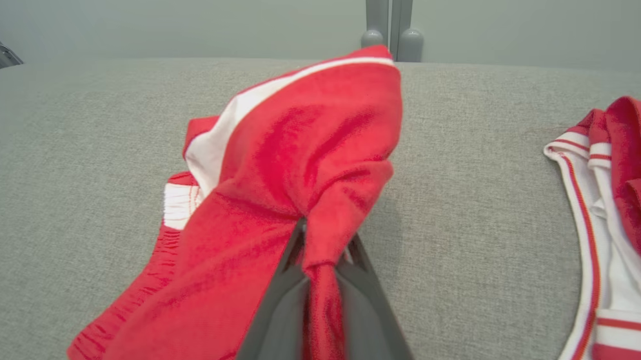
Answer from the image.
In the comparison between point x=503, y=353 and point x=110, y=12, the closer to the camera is point x=503, y=353.
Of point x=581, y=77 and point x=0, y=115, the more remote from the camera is point x=0, y=115.
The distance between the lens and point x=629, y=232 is 0.16m.
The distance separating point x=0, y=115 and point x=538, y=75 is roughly 0.56m.
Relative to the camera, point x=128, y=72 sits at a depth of 0.37m.
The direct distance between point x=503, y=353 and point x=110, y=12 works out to 0.86m.
